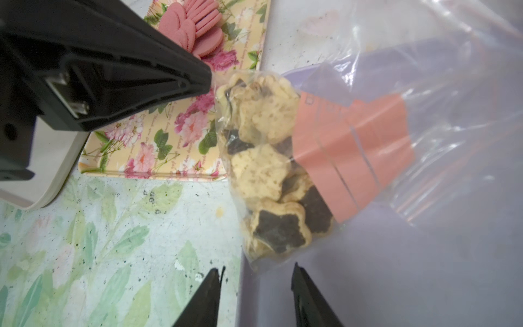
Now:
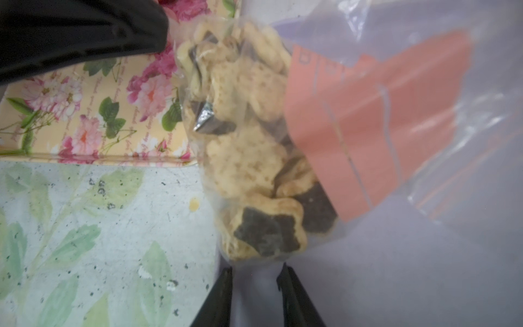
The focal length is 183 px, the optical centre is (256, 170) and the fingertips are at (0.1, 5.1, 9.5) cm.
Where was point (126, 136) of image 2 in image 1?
[172, 158]
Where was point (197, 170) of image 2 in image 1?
[223, 185]
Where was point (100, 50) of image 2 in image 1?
[169, 96]
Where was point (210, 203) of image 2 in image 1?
[233, 210]
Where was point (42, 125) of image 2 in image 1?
[114, 150]
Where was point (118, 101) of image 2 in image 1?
[167, 132]
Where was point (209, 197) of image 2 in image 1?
[232, 206]
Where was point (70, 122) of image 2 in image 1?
[133, 148]
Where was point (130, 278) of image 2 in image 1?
[168, 269]
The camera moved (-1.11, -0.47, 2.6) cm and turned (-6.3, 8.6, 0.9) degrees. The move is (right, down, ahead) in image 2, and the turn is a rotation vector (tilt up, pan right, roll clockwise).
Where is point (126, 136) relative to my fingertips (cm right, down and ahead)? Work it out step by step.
In image 1: (172, 158)
Lens distortion: small
Corrected for the turn = (172, 158) rotated by (6.3, -8.6, -0.9) degrees = (134, 137)
Disparity in x = 134 - 126 = 8 px, too small to triangulate
Depth by eye: about 14.2 cm
Right of the camera = (x - centre x) * depth / focal length = (126 - 256) * 14.2 / 183 = -10.1 cm
Down from the camera = (y - centre y) * depth / focal length = (136 - 170) * 14.2 / 183 = -2.6 cm
From the fingertips = (right, down, depth) - fingertips = (-10.1, -2.6, 14.2) - (0.1, 5.1, 9.5) = (-10.2, -7.7, 4.7) cm
Would closing now pinch that exact spot? no
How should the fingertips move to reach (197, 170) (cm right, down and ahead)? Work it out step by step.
In image 1: (223, 185)
Lens distortion: small
Corrected for the turn = (223, 185) rotated by (6.3, -8.6, -0.9) degrees = (194, 166)
Disparity in y = 166 - 170 = -4 px, too small to triangulate
Depth by eye: about 12.6 cm
Right of the camera = (x - centre x) * depth / focal length = (197 - 256) * 12.6 / 183 = -4.1 cm
Down from the camera = (y - centre y) * depth / focal length = (170 - 170) * 12.6 / 183 = 0.0 cm
From the fingertips = (right, down, depth) - fingertips = (-4.1, 0.0, 12.6) - (0.1, 5.1, 9.5) = (-4.2, -5.1, 3.1) cm
Would closing now pinch that exact spot? no
